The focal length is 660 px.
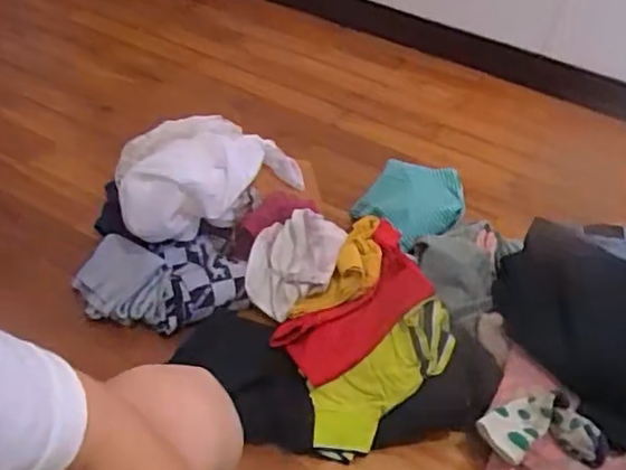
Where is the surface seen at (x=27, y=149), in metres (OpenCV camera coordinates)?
(-0.592, -0.177, 1.375)

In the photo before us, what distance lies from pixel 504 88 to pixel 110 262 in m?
1.13

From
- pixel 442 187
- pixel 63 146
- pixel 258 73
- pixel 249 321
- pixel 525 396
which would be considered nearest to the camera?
pixel 525 396

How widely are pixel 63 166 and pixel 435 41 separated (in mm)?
1074

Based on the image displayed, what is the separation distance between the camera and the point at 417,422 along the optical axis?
992 millimetres

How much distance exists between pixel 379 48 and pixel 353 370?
116.0 cm

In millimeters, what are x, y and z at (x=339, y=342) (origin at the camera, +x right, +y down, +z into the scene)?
(39, 160, 984)

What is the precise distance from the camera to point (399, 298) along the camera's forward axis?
1.00m

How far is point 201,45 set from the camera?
1.82 metres

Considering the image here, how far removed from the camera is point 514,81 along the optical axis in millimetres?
1805

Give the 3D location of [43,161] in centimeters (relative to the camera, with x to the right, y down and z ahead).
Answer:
(-55.1, -14.9, 135.4)

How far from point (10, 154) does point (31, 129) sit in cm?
9.2

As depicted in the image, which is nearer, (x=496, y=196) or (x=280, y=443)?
(x=280, y=443)

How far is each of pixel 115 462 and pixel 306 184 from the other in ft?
3.07

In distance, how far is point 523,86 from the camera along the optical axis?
5.746ft

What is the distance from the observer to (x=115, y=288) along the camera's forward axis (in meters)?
1.08

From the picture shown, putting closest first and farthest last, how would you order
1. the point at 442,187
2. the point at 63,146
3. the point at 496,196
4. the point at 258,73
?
the point at 442,187 < the point at 63,146 < the point at 496,196 < the point at 258,73

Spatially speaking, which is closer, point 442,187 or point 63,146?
point 442,187

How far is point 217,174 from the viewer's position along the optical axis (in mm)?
1105

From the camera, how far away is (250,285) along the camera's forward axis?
109.9 centimetres

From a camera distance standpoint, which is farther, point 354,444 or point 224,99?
point 224,99

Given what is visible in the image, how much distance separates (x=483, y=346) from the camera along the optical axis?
1.02 m

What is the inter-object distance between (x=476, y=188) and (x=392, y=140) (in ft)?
0.75
